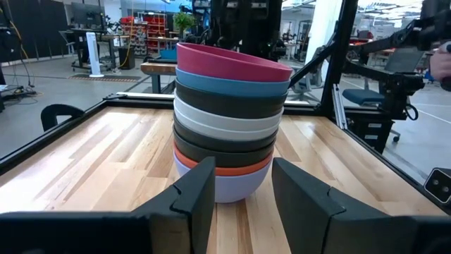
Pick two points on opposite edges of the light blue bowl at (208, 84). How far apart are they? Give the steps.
Actual size: about 11.8 cm
Edge pixels: (178, 78), (286, 90)
Apparent size = sqrt((286 - 178)^2 + (90 - 78)^2) = 109 px
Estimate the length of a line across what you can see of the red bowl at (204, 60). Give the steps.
Actual size: about 12.0 cm
Edge pixels: (178, 56), (290, 74)
Apparent size = sqrt((290 - 178)^2 + (74 - 56)^2) = 113 px
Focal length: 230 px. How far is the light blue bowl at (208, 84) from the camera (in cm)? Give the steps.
Distance from the camera = focal length * actual size / apparent size = 230 * 11.8 / 109 = 24.9 cm
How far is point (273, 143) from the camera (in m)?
0.292
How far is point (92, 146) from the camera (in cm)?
49.4
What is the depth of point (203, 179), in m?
0.079
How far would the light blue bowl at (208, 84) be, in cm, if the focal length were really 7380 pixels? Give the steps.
Distance from the camera = focal length * actual size / apparent size = 7380 * 11.8 / 109 = 798.9 cm
